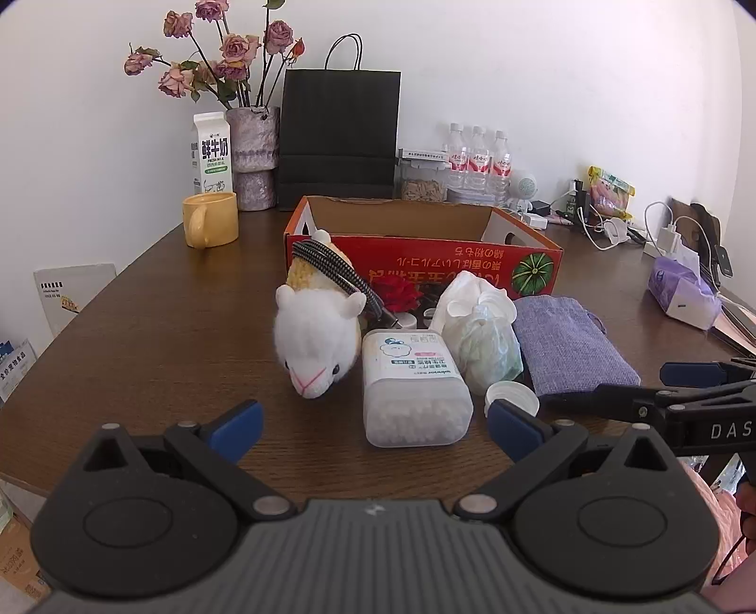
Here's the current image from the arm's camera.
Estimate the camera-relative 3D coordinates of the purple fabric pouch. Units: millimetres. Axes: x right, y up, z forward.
(163, -25, 269)
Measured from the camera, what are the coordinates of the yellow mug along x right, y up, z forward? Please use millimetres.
(-261, 150, 500)
